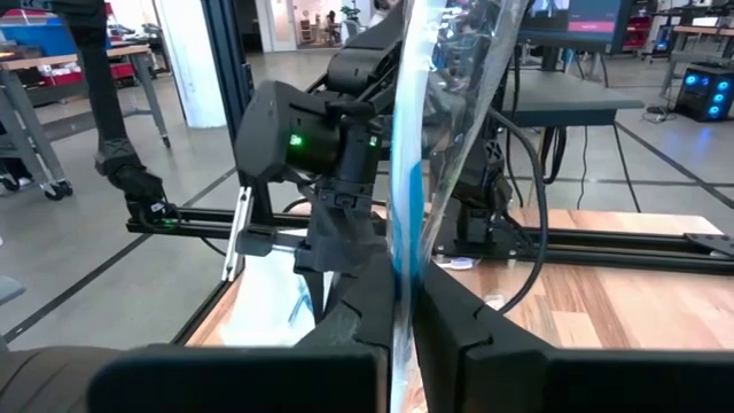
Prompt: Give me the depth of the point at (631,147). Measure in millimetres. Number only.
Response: 3357

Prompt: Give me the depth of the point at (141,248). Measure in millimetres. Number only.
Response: 2197

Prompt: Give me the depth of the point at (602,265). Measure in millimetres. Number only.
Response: 558

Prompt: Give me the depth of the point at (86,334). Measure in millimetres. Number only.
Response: 1610

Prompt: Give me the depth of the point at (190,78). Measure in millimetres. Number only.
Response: 3930

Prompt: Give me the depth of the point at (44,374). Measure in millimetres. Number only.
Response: 643

